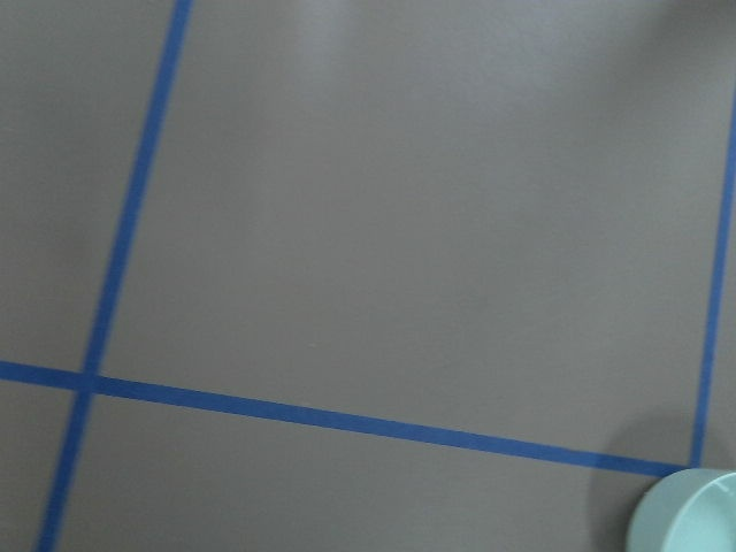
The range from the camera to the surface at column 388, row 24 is 34.3 centimetres.
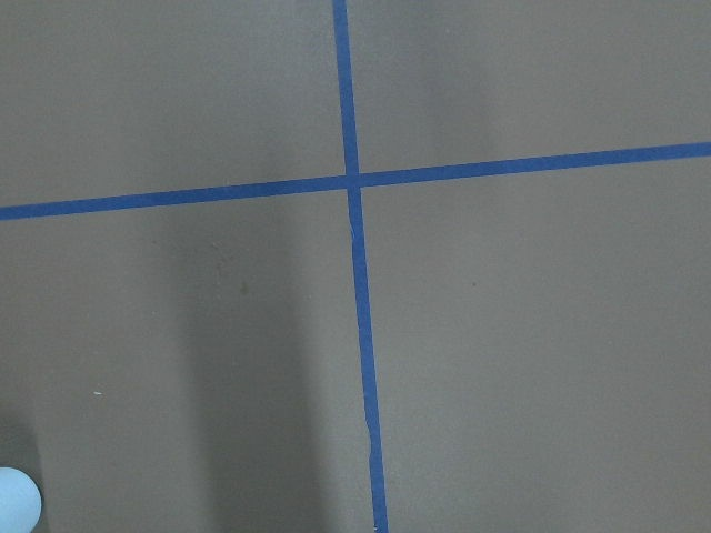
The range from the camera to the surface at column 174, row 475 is 39.0 centimetres.
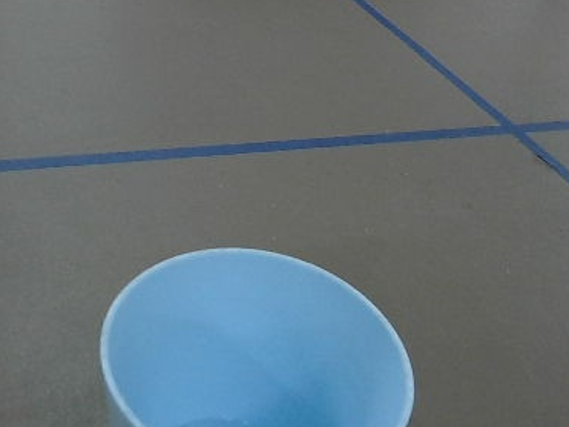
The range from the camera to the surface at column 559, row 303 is 35.1 centimetres.
